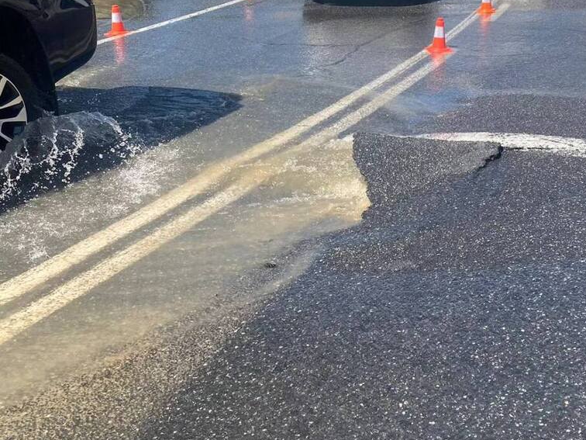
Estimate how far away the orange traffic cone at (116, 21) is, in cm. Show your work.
Endpoints: (116, 4), (110, 37)
Physical size ≈ 41.3 cm
Size in the image = √((116 − 110)² + (37 − 4)²) = 34 px
Focal length ≈ 840 px
Distance from the camera = focal length × physical size ÷ size in the image = 840 × 41.3 ÷ 34 = 1020.4 cm
